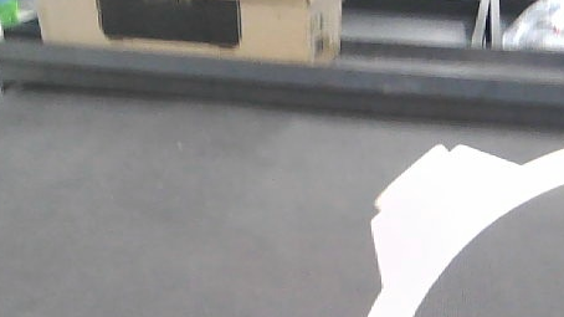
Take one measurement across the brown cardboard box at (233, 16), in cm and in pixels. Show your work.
Physical size ≈ 50.9 cm
Endpoints: (39, 16), (341, 16)
Size in the image = 341 − 39 = 302 px
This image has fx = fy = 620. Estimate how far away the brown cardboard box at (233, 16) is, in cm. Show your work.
Distance = focal length × physical size ÷ size in the image = 620 × 50.9 ÷ 302 = 104.5 cm
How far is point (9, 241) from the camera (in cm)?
70.7
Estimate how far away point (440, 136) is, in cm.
94.6
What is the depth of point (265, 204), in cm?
78.1
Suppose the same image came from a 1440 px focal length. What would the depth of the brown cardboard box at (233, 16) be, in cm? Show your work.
Distance = focal length × physical size ÷ size in the image = 1440 × 50.9 ÷ 302 = 242.7 cm
